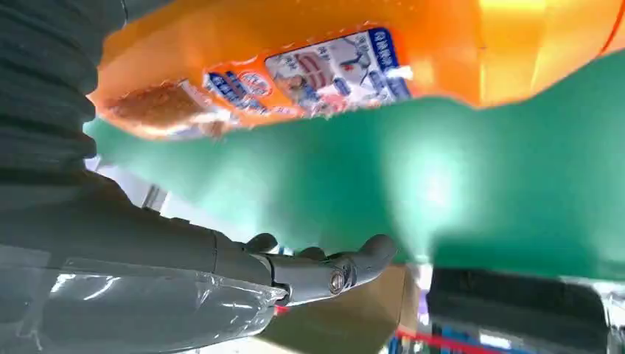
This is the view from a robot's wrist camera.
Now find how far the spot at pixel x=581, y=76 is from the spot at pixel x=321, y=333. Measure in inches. about 20.6 inches
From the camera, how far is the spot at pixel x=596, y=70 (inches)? about 6.7 inches
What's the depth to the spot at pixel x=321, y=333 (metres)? about 0.560 metres
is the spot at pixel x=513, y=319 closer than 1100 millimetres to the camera yes
